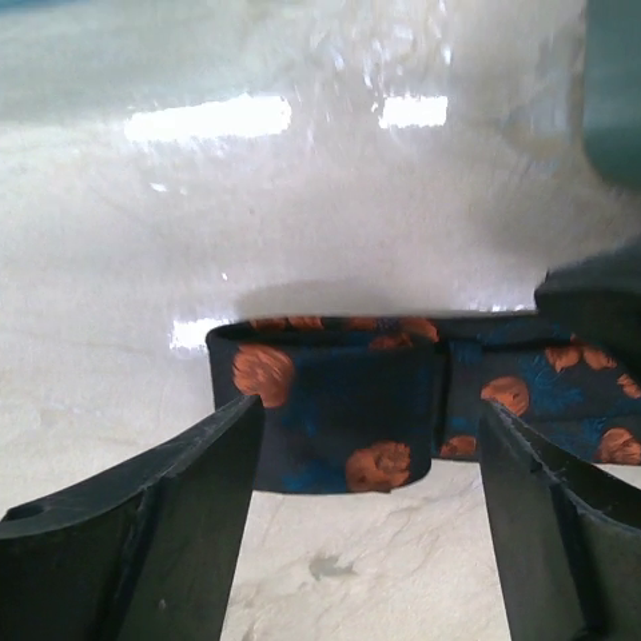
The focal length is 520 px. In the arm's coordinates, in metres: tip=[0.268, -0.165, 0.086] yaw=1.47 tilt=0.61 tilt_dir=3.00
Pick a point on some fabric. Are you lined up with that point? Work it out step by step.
Fabric: pixel (369, 397)
Where the gripper would land if it went straight down: (369, 379)
Offset right in the image ≈ 0.000 m
Offset up in the image ≈ -0.006 m
Image right, in the arm's axes = (cos(yaw), sin(yaw)) = (cos(1.47), sin(1.47)) = (0.101, 0.995)
Image up, in the arm's axes = (-sin(yaw), cos(yaw)) = (-0.995, 0.101)
Move = offset right × image right + offset up × image up = 0.000 × (0.101, 0.995) + (-0.006) × (-0.995, 0.101) = (0.006, -0.001) m
New position = tip + move = (0.268, -0.165) + (0.006, -0.001) = (0.274, -0.166) m
Length of the move = √(0.006² + (-0.001)²) = 0.006 m
Lined up (within 0.02 m)? 0.006 < 0.02, so yes
